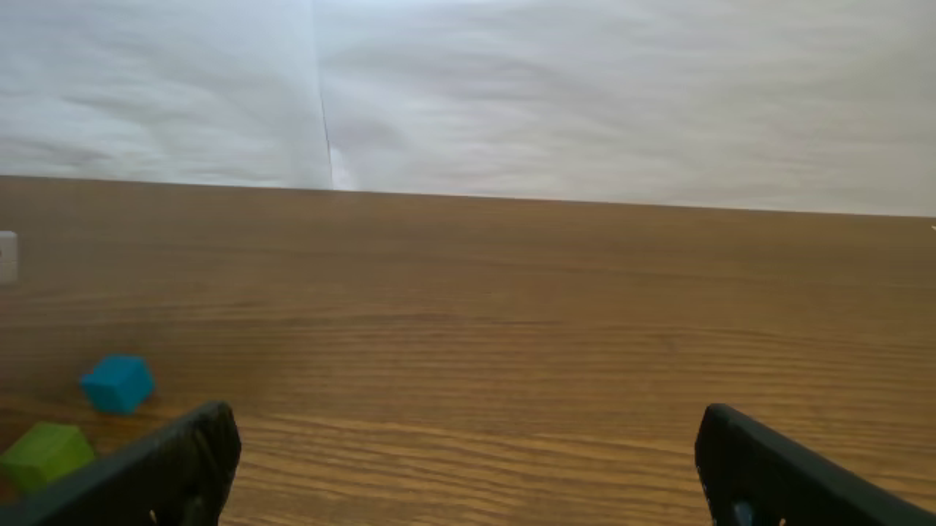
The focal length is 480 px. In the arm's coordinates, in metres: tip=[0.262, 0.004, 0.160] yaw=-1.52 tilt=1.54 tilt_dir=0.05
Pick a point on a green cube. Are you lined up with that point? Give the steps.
Green cube: at (50, 452)
Where the gripper would land if it went straight down: below the image
Gap right in the image: about -0.228 m
Gap up in the image: about 0.099 m
Image right, in the arm's axes = (cos(yaw), sin(yaw)) = (cos(-1.52), sin(-1.52)) = (0.051, -0.999)
Image up, in the arm's axes = (-sin(yaw), cos(yaw)) = (0.999, 0.051)
Move = gap right * image right + gap up * image up = -0.228 * (0.051, -0.999) + 0.099 * (0.999, 0.051) = (0.087, 0.233) m
New position = tip + move = (0.262, 0.004) + (0.087, 0.233) = (0.349, 0.237) m
Distance to move = sqrt(0.087^2 + 0.233^2) = 0.249 m
Lined up (within 0.02 m)? 0.249 >= 0.02, so no
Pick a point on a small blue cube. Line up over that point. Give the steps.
Small blue cube: at (119, 385)
Where the gripper would land if it went straight down: below the image
Gap right in the image: about -0.227 m
Gap up in the image: about 0.153 m
Image right, in the arm's axes = (cos(yaw), sin(yaw)) = (cos(-1.52), sin(-1.52)) = (0.051, -0.999)
Image up, in the arm's axes = (-sin(yaw), cos(yaw)) = (0.999, 0.051)
Move = gap right * image right + gap up * image up = -0.227 * (0.051, -0.999) + 0.153 * (0.999, 0.051) = (0.141, 0.235) m
New position = tip + move = (0.262, 0.004) + (0.141, 0.235) = (0.403, 0.239) m
Distance to move = sqrt(0.141^2 + 0.235^2) = 0.274 m
Lined up before the move (within 0.02 m)? 0.274 >= 0.02, so no
